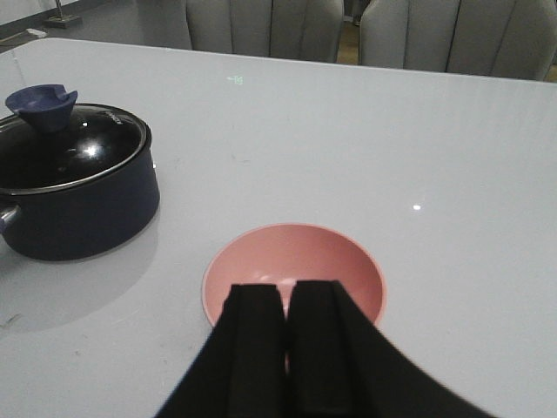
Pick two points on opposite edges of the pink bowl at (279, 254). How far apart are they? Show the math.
Actual span: about 13.3 cm
Opposite edges: (204, 274), (380, 273)
Apparent span = sqrt((380 - 204)^2 + (274 - 273)^2) = 176 px
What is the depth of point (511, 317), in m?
0.358
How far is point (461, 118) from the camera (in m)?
0.648
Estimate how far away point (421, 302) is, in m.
0.371
